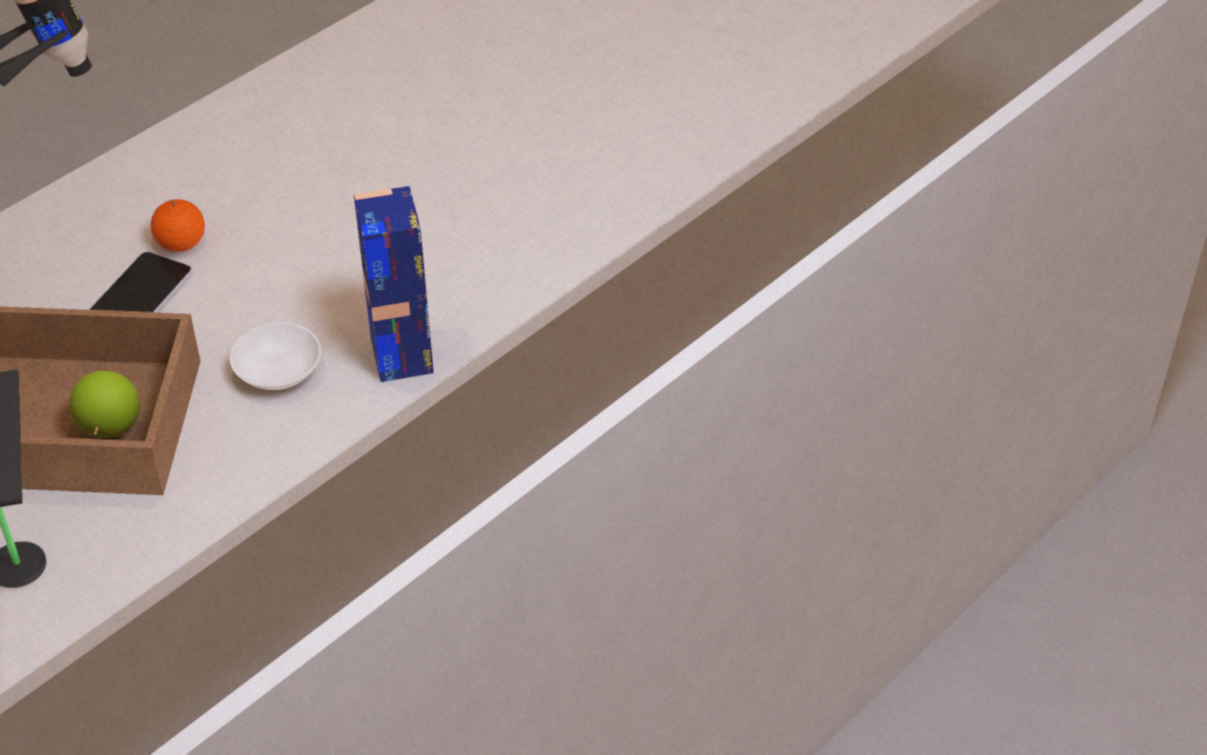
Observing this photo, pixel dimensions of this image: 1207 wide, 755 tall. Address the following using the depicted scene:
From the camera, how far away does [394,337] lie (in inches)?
85.86

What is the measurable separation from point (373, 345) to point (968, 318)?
70.1cm

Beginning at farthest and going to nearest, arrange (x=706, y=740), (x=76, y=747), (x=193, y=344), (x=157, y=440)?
(x=76, y=747)
(x=706, y=740)
(x=193, y=344)
(x=157, y=440)

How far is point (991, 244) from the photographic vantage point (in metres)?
2.284

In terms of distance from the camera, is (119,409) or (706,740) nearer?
(119,409)

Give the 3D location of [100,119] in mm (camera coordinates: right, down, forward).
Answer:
(-944, -484, 3726)

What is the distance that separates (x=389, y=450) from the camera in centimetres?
314.5

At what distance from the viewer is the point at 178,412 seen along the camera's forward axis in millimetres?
2160

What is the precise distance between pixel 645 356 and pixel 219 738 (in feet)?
5.747

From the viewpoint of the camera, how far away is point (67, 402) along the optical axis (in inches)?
86.66

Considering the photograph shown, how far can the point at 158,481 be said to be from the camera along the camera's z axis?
6.873ft

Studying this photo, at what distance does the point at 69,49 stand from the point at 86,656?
94.1 cm

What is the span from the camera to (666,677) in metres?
2.227

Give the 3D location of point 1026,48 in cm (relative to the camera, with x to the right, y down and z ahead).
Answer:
(82.5, -64.1, 387.5)

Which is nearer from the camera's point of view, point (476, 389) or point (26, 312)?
point (26, 312)

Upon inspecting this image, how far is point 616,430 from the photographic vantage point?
6.051ft

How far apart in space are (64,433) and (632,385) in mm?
1250
